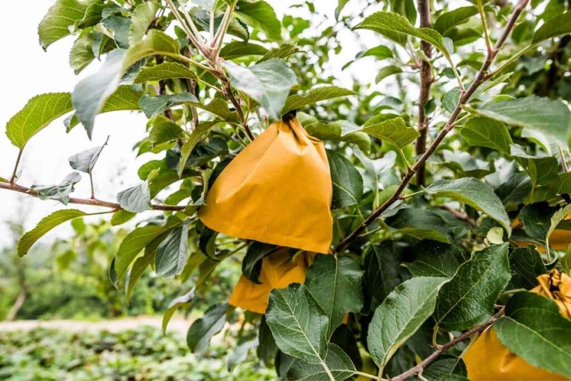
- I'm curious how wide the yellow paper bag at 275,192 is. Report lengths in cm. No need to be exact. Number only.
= 14
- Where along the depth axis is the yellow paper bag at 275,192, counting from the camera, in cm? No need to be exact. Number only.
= 52
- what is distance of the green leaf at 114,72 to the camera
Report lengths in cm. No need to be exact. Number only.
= 38
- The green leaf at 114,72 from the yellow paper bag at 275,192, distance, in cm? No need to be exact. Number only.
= 21
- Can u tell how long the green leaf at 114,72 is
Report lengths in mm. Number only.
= 90
